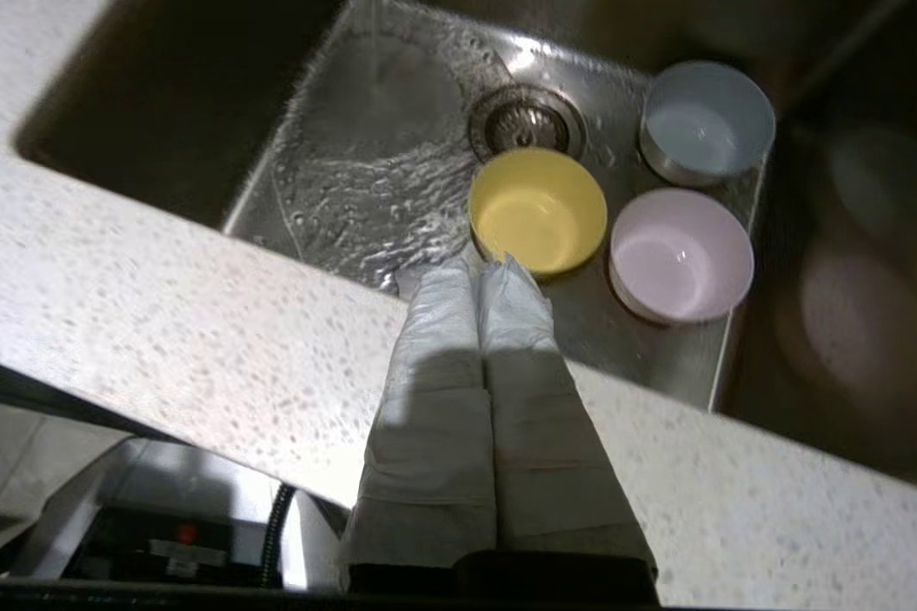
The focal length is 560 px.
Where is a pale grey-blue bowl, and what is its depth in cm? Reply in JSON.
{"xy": [706, 121], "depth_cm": 53.4}
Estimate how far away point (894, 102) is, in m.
0.38
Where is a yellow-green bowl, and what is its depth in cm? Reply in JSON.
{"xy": [537, 209], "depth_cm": 51.6}
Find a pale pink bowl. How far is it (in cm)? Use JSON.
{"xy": [679, 254], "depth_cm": 50.3}
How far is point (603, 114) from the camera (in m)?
0.55
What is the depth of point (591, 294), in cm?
50.2
